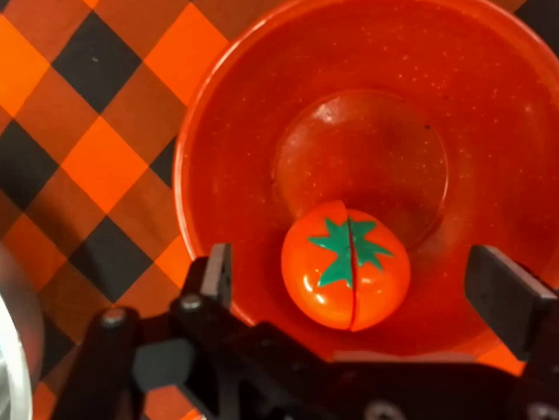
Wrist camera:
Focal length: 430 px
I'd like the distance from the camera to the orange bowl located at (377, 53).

7.8 inches.

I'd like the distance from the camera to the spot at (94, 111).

9.5 inches.

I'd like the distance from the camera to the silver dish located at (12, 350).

7.4 inches.

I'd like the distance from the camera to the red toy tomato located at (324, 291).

7.4 inches.

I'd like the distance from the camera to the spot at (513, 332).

5.3 inches.

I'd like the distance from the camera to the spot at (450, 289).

8.1 inches.

